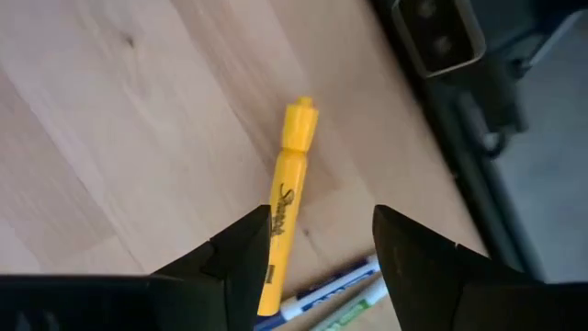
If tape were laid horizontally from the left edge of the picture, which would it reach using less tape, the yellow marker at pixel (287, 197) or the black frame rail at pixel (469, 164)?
the yellow marker
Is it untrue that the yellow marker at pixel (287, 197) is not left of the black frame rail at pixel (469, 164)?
yes
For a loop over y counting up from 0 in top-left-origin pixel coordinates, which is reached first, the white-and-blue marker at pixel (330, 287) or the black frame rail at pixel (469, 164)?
the black frame rail
